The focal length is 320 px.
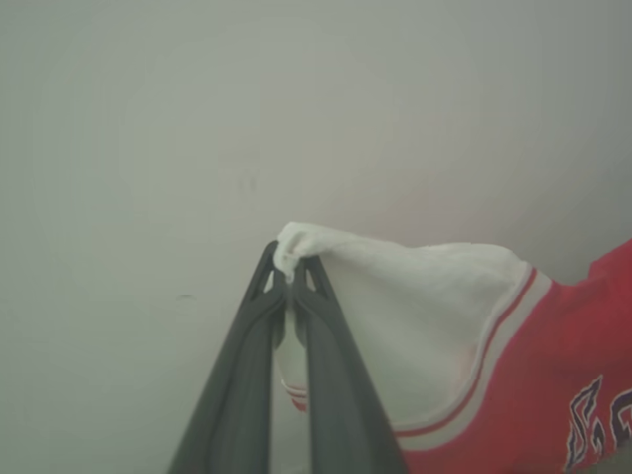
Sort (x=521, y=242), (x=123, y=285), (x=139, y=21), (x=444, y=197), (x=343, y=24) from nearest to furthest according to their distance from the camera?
1. (x=139, y=21)
2. (x=343, y=24)
3. (x=123, y=285)
4. (x=444, y=197)
5. (x=521, y=242)

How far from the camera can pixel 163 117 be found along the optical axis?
0.298m

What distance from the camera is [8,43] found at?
0.820 ft

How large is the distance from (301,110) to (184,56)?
12.0 cm

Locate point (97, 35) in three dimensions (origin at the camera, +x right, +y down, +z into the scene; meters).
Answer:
(-0.194, -0.179, 0.263)

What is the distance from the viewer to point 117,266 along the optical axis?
34.0 cm

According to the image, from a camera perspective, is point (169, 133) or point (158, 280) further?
point (158, 280)

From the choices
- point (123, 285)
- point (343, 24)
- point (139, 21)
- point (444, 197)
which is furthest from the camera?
point (444, 197)

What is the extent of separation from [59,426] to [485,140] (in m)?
0.644

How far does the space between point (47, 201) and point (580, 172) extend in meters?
0.626

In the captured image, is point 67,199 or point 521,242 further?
point 521,242

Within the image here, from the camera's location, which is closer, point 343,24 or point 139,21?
point 139,21

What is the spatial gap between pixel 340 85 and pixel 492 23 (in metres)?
0.176

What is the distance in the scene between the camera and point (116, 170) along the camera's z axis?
30.6cm

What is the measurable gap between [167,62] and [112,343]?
1.047 ft

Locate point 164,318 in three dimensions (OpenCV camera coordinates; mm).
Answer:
(-179, 96, 371)

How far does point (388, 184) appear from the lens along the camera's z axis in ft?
1.207

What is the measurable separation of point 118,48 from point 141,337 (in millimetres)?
310

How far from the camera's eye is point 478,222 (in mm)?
410

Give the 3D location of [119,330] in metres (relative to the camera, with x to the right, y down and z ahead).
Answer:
(-0.231, 0.111, 0.366)

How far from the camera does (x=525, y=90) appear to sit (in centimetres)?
36.2

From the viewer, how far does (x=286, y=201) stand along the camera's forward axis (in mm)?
351

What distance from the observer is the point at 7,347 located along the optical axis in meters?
0.346
